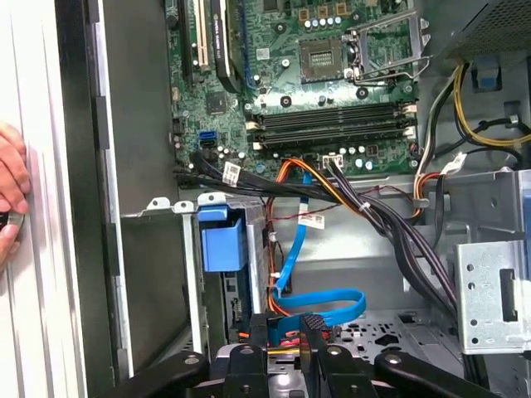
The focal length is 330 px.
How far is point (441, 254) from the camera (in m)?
0.261
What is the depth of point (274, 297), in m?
0.265
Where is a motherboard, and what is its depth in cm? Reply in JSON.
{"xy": [279, 80], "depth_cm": 33.5}
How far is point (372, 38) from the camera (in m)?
0.319
